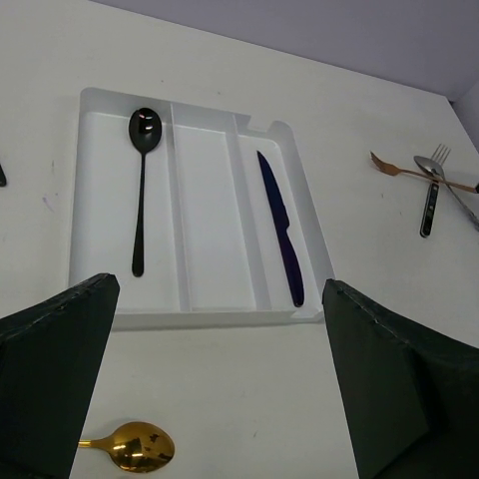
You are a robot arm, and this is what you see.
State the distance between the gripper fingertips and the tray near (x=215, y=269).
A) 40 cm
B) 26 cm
B
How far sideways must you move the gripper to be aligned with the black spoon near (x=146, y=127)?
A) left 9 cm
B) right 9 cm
A
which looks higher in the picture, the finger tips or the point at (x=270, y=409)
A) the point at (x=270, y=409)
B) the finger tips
B
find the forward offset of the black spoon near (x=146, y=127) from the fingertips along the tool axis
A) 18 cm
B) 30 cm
B
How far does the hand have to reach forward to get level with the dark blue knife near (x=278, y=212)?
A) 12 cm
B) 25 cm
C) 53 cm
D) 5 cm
B
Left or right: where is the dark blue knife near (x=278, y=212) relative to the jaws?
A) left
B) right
B
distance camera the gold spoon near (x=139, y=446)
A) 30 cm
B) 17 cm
A
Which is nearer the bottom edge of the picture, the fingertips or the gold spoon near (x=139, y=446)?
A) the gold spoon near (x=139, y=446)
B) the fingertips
A
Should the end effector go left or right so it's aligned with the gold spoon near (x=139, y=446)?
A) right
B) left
B
